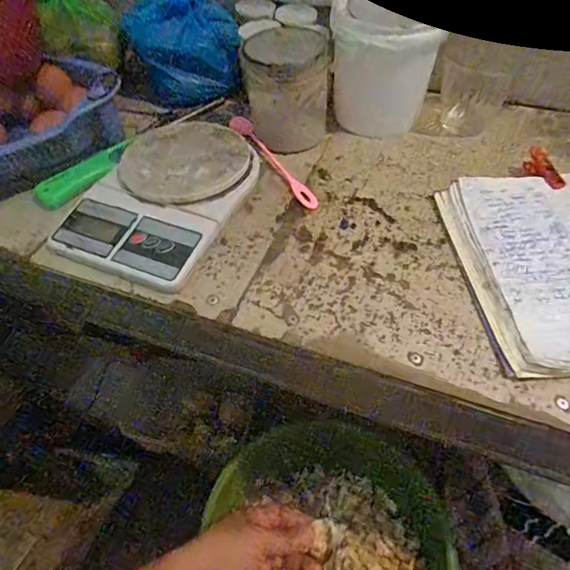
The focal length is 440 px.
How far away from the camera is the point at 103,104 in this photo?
483 mm

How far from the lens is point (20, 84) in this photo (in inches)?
20.97

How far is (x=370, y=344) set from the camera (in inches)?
13.80

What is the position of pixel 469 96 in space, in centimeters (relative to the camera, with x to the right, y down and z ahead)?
(23.6, -24.1, 56.3)

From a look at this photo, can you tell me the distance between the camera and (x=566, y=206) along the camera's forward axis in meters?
0.421

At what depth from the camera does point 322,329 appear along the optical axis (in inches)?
14.24

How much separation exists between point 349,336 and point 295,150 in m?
0.254

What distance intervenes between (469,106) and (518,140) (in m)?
0.085

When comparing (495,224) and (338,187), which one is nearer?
(495,224)

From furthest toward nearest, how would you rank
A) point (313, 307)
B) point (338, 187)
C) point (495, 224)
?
point (338, 187) → point (495, 224) → point (313, 307)

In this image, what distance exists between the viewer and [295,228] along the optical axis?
43.8cm

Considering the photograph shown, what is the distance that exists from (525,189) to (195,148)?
342 mm

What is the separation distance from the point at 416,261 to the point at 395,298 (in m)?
0.049

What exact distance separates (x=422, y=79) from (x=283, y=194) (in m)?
0.209

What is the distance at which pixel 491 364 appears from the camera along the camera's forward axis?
335mm

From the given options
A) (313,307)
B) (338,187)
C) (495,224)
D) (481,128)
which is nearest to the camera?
(313,307)

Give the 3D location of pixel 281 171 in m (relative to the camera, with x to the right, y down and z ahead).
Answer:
(-0.004, -0.127, 0.491)

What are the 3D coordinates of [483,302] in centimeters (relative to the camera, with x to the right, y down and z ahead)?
(16.7, 1.4, 37.0)

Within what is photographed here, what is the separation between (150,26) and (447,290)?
0.501m

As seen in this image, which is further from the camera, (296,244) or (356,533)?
(356,533)

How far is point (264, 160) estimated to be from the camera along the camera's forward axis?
19.59 inches

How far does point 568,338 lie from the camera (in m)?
0.336

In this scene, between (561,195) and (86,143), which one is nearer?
(561,195)
